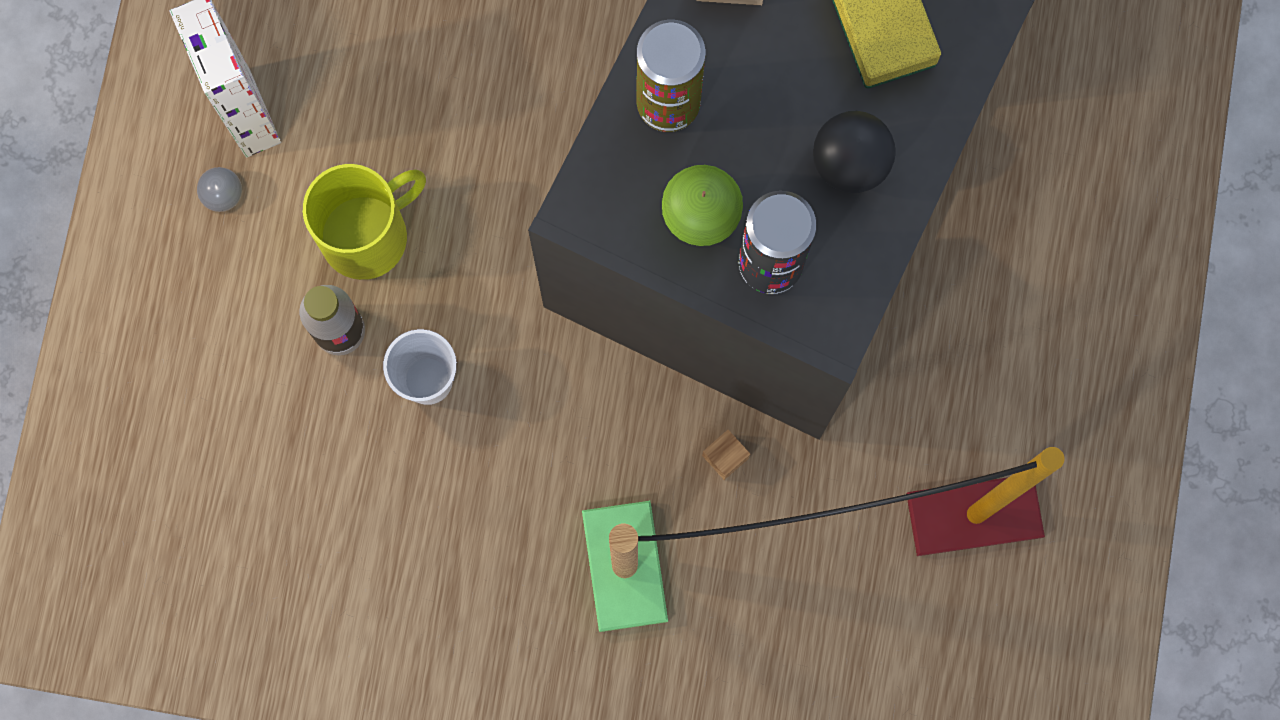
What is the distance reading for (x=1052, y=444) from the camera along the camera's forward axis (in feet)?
6.691

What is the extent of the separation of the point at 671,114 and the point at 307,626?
0.625 m

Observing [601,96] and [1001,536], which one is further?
[1001,536]

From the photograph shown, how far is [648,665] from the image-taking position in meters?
2.000

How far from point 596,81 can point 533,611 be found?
52.1 cm

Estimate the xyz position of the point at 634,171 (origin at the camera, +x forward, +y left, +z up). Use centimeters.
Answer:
(177.4, 0.5, 15.6)

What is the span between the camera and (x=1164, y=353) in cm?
205.6

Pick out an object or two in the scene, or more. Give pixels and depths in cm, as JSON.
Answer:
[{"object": "ball", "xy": [854, 151], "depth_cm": 170.9}, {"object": "box", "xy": [225, 76], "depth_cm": 188.9}]

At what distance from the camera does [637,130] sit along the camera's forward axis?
178.0 centimetres

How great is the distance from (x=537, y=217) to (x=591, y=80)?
0.375 m

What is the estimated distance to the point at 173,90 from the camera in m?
2.102

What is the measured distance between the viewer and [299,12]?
2117mm

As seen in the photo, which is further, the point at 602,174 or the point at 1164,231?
the point at 1164,231

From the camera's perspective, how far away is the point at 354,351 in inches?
80.89

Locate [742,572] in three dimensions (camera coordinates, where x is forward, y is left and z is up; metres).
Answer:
(2.016, -0.096, -0.200)

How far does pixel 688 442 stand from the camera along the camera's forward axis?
2.039m

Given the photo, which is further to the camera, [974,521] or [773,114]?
[974,521]

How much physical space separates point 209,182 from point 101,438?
0.264m
